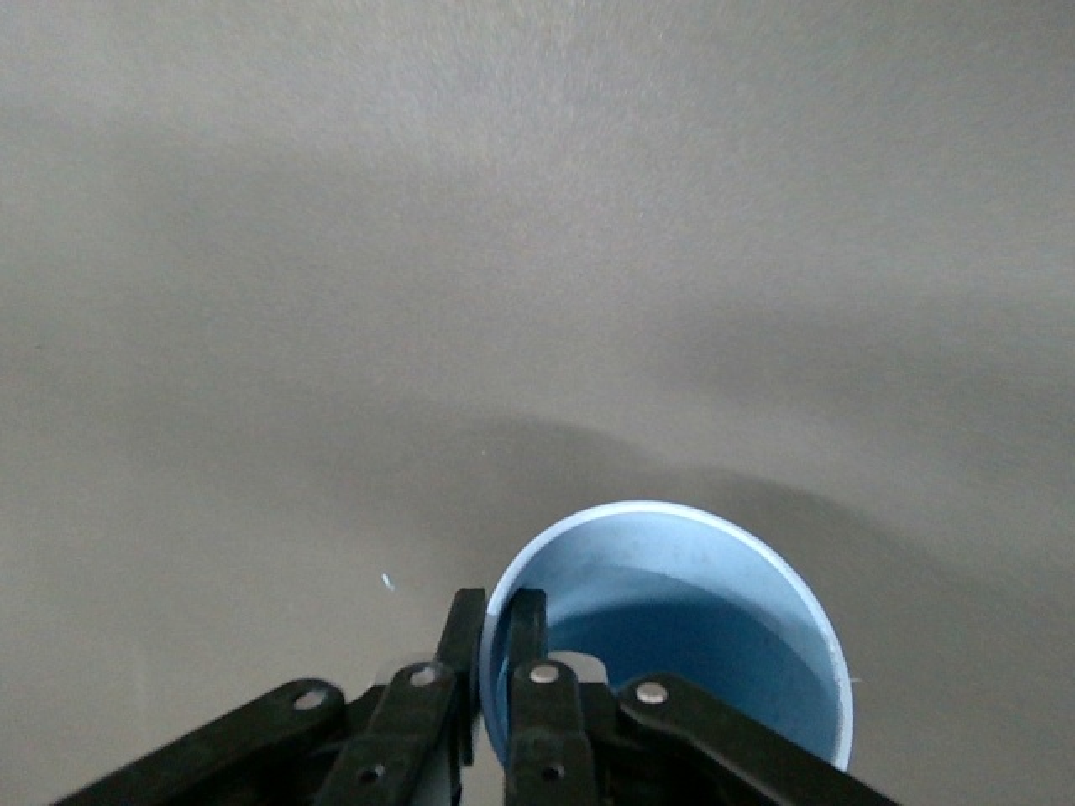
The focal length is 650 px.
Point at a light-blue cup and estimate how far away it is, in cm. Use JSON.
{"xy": [706, 623], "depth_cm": 18.0}
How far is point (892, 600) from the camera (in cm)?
21.8
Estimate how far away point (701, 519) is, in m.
0.16
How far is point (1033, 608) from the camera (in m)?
0.21
